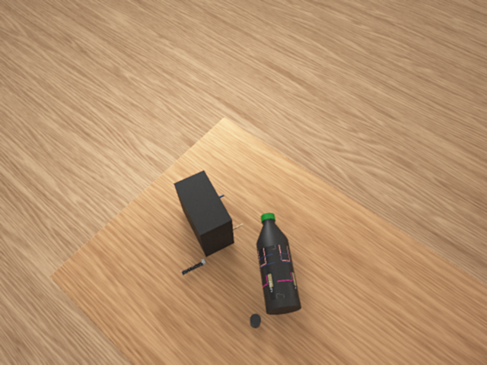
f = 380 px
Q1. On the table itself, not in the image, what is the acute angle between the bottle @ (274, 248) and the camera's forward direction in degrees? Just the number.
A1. 6

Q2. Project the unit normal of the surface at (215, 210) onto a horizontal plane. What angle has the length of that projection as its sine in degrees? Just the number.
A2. 0

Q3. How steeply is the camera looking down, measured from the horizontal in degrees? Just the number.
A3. 59

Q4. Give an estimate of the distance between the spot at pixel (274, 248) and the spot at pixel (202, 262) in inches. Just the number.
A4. 6

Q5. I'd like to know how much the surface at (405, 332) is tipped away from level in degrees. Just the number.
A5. 0

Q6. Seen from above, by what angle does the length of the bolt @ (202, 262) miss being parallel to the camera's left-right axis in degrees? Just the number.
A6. 28

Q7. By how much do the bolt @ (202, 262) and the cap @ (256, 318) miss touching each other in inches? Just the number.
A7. 5

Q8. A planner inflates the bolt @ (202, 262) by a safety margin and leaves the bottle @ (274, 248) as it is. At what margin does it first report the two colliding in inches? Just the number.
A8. 4

